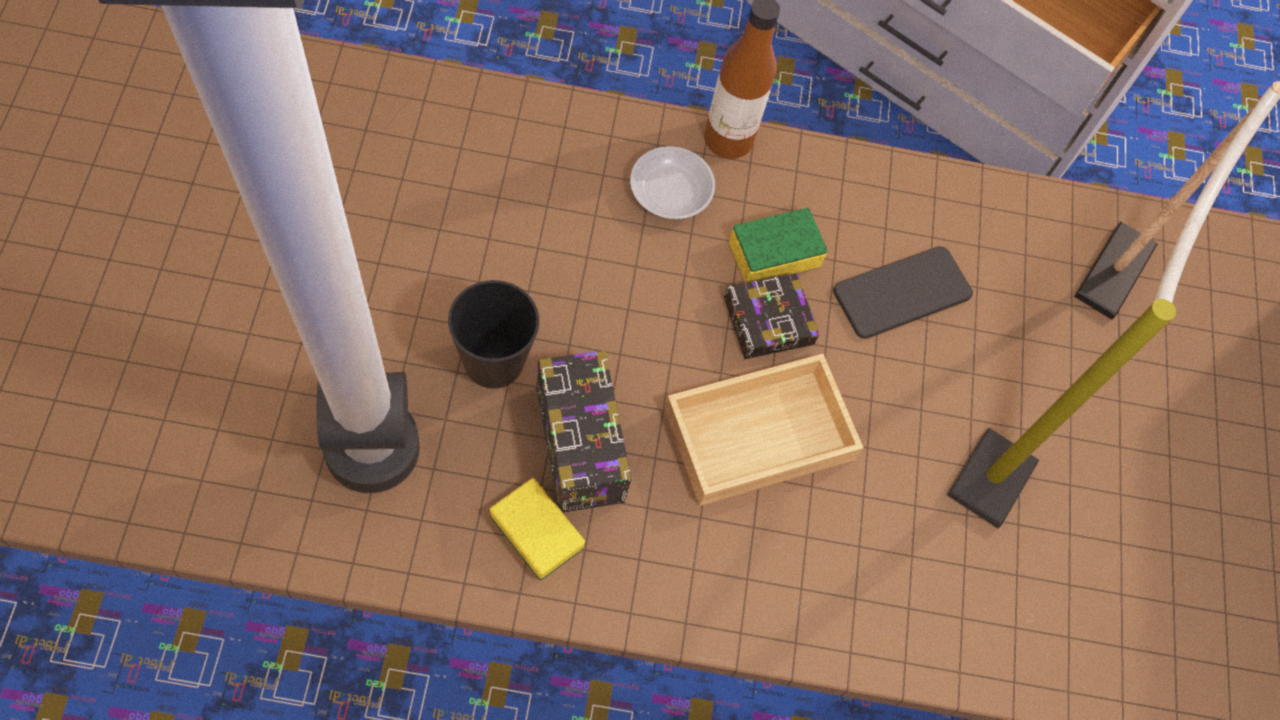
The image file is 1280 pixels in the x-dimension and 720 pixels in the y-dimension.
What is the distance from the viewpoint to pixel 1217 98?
2784 millimetres

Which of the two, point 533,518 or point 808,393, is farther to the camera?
point 808,393

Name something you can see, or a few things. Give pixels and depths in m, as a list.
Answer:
- cup [493, 331]: 1.388 m
- bowl [672, 182]: 1.501 m

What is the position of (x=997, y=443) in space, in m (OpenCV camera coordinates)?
(0.383, 0.090, 1.389)

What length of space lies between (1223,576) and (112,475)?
45.26 inches

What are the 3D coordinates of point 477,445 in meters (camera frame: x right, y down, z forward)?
(-0.169, 0.089, 1.343)

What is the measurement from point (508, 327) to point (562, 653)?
91.9cm

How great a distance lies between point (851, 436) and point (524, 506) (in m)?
0.348

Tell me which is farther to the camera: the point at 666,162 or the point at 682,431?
the point at 666,162

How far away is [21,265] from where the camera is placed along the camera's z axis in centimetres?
137.6

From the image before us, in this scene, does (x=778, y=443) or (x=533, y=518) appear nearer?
(x=533, y=518)

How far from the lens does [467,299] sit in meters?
1.320

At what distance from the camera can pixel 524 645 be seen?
2.134 metres

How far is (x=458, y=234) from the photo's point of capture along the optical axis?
4.747ft

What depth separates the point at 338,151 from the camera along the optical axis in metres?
1.477

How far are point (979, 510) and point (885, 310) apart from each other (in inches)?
9.74

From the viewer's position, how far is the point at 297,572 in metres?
1.268

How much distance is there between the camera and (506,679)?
2107 millimetres
